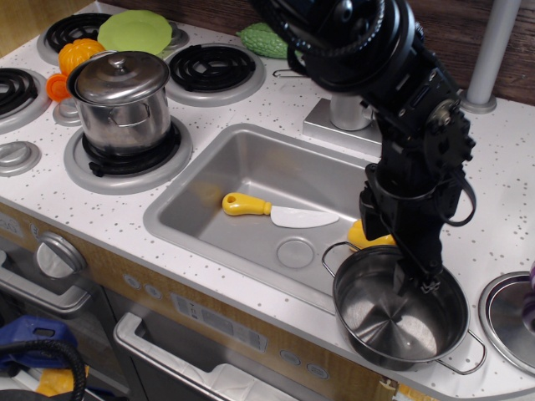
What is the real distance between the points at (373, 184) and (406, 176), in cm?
7.4
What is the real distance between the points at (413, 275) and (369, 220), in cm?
6.9
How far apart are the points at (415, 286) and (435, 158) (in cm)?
14.1
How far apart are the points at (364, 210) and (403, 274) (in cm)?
6.7
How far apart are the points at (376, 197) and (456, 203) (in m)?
0.056
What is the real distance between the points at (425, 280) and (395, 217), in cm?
4.9
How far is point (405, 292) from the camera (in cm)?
37.5
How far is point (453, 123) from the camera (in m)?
0.270
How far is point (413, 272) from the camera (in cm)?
35.1
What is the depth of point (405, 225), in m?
0.348
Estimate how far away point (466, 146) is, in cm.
30.1
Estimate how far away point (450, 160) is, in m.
0.299
